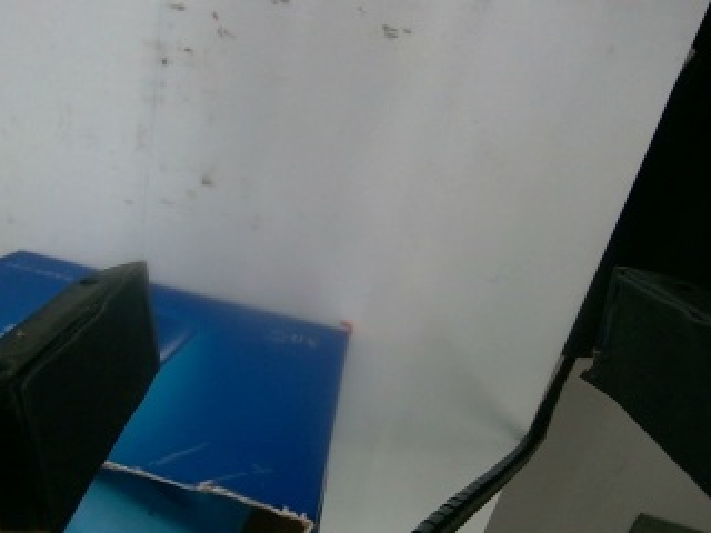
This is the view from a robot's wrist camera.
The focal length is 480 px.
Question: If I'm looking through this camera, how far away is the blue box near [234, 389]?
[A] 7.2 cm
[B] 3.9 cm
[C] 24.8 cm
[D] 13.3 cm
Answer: C

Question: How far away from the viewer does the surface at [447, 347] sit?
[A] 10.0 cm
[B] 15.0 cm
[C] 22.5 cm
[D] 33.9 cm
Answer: D

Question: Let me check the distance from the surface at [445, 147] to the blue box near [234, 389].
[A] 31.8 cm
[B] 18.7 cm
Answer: B

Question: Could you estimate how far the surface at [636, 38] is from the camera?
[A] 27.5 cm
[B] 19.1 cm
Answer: A

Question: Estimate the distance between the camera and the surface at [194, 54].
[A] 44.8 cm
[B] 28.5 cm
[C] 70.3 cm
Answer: B

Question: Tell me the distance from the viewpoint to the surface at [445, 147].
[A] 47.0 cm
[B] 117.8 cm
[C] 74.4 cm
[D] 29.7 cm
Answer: D

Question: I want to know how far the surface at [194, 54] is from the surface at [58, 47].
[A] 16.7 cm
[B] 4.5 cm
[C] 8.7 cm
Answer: C

